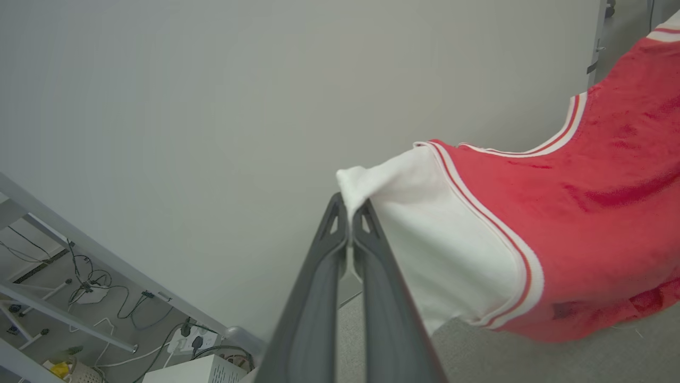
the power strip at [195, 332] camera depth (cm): 95.9
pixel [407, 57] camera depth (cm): 45.4
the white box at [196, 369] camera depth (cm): 68.8
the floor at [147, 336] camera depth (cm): 106.5
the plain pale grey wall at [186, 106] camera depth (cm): 38.1
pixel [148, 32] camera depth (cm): 32.5
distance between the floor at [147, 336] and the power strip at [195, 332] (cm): 30.4
